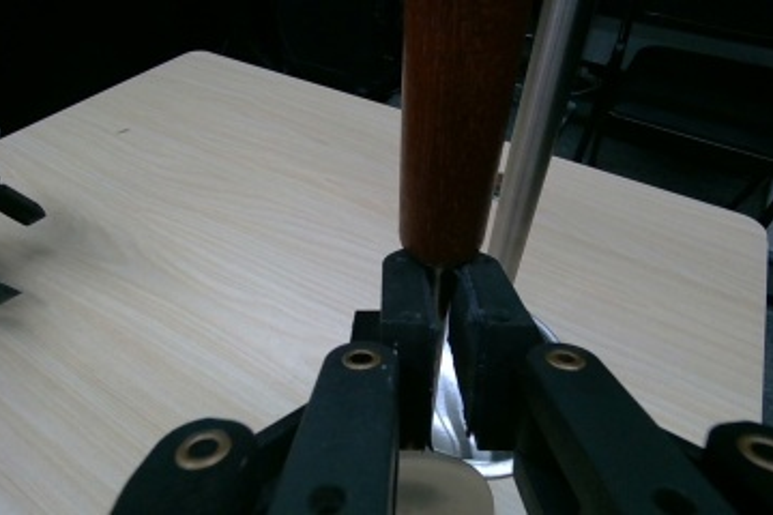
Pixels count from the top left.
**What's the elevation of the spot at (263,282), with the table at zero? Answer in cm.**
roughly 0.0 cm

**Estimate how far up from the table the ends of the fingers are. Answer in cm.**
roughly 22.2 cm

